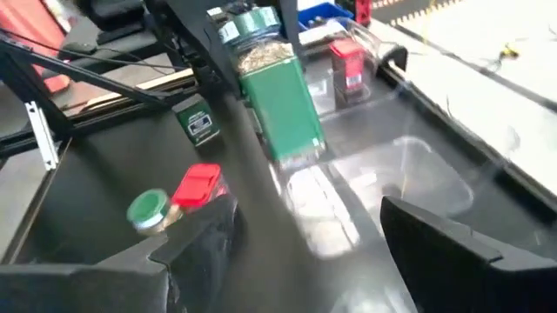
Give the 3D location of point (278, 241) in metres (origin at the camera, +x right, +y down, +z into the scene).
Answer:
(-0.004, 0.113, 0.388)

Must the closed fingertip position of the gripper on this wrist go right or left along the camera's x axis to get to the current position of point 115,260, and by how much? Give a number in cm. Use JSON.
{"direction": "left", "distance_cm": 4.6}

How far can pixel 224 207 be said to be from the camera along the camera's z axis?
93 mm

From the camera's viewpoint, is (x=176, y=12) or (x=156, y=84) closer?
(x=176, y=12)

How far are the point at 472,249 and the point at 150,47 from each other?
3.746ft

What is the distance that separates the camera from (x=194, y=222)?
0.261ft

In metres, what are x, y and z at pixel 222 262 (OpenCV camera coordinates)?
(-0.019, 0.034, 0.092)

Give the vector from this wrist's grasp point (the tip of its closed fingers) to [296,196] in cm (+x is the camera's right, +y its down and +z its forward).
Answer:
(1.3, 3.8, 33.0)

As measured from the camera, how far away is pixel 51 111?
660 mm

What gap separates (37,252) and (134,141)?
27.8 cm

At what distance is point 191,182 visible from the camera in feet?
1.23

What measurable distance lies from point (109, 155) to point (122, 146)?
1.29 inches

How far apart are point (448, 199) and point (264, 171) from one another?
0.933 ft

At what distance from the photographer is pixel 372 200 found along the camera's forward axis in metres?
0.41

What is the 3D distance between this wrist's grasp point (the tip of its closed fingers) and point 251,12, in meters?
0.14

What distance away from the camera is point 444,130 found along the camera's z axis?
18.94 inches

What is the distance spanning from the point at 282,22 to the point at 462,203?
1.117 feet

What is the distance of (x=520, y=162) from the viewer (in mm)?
411

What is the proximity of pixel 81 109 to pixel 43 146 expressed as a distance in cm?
16.7

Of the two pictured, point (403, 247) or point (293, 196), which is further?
point (293, 196)

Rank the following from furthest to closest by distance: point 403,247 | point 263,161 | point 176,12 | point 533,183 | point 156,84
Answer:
point 156,84
point 263,161
point 533,183
point 176,12
point 403,247

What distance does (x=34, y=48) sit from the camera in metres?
0.58

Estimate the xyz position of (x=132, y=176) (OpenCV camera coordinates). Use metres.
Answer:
(-0.294, 0.032, 0.551)

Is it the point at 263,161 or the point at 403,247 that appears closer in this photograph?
the point at 403,247

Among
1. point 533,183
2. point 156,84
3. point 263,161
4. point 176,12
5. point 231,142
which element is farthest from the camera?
point 156,84

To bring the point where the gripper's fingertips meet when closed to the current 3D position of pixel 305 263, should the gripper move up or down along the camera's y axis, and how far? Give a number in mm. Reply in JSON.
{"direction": "down", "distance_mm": 115}

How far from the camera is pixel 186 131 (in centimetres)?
54.1
